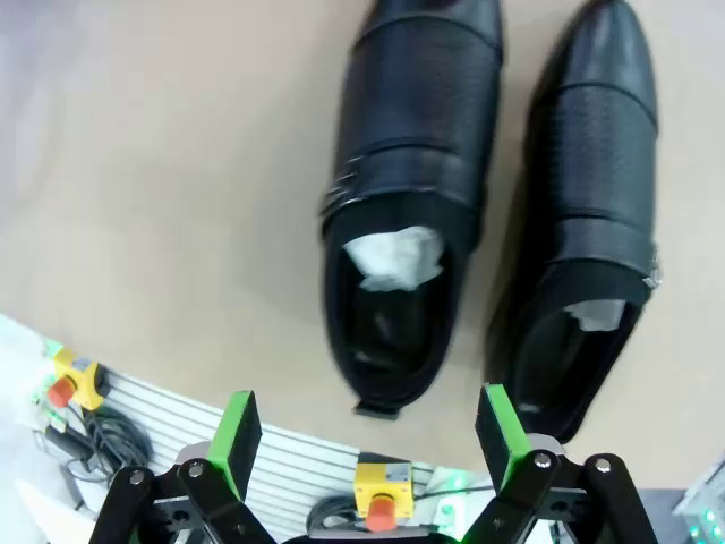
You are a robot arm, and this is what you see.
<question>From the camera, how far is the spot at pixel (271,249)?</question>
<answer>Approximately 28.5 centimeters.</answer>
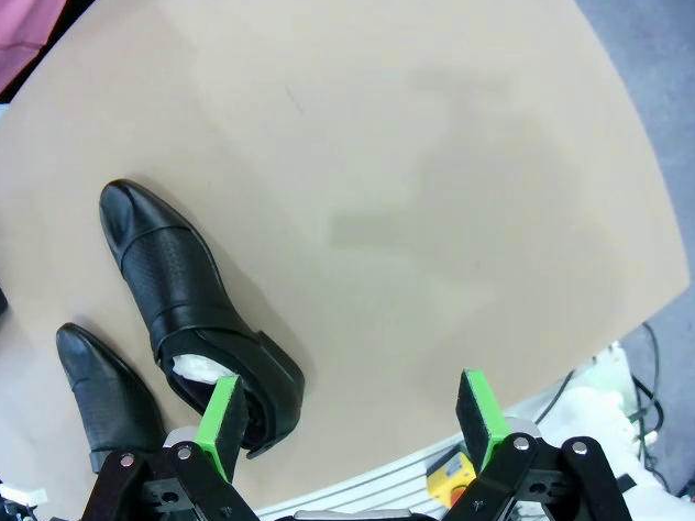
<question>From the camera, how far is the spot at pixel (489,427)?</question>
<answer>Approximately 10.0 centimeters.</answer>
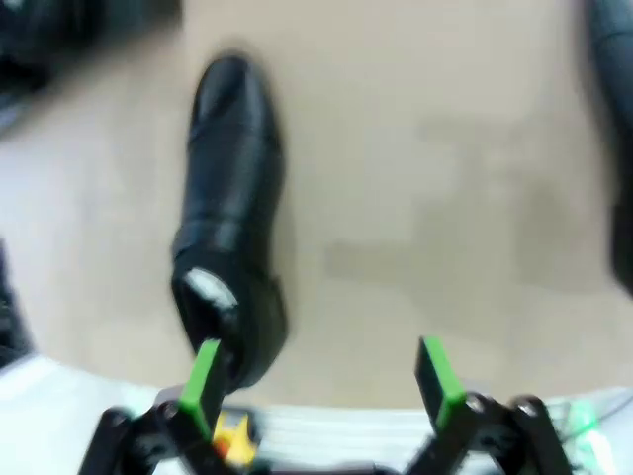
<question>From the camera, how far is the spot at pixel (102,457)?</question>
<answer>Approximately 7.2 centimeters.</answer>
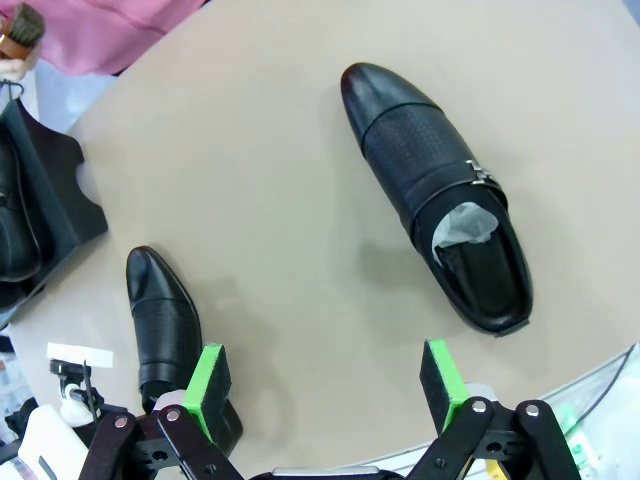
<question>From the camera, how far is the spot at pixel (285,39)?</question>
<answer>Approximately 35.7 centimeters.</answer>
